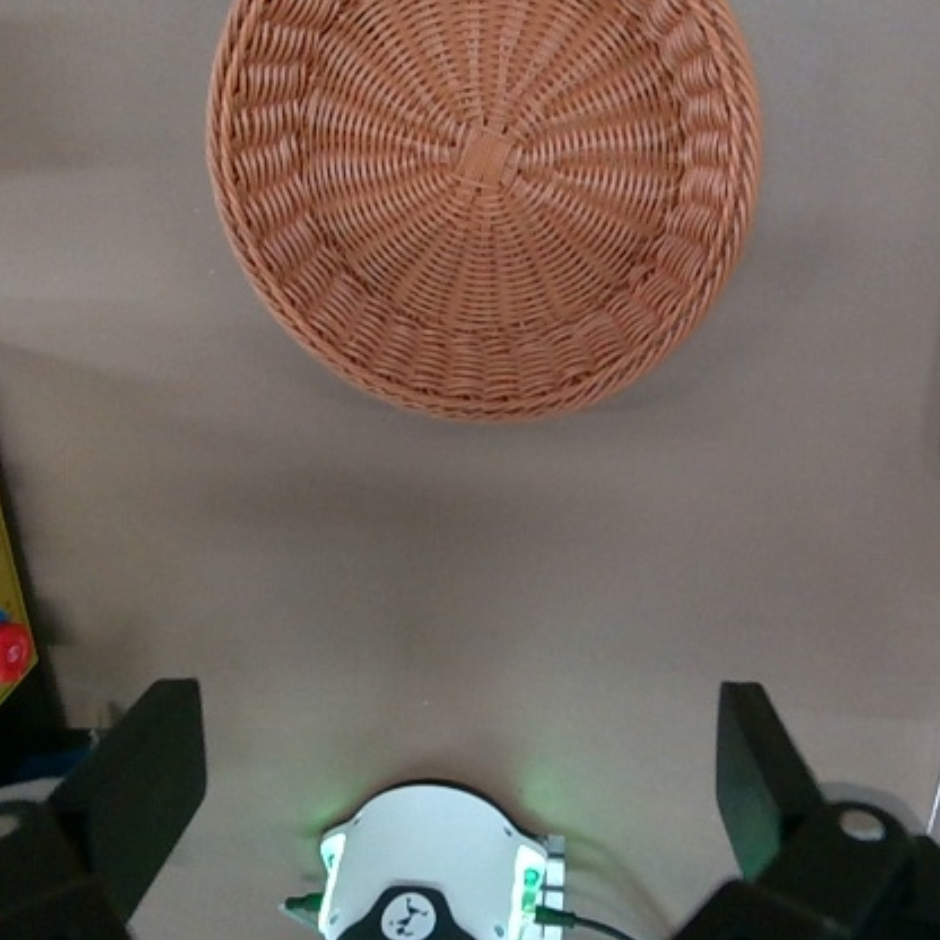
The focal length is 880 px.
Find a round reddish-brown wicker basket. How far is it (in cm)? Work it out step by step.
Location: (484, 96)
Endpoints: (209, 140), (758, 140)
Size in pixels = 758 - 209 = 549 px
Physical size ≈ 28.8 cm
Depth = focal length × physical size / size in pixels = 880 × 28.8 / 549 = 46.2 cm
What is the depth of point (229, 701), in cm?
68.6
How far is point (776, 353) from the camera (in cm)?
54.8
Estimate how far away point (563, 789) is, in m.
0.70
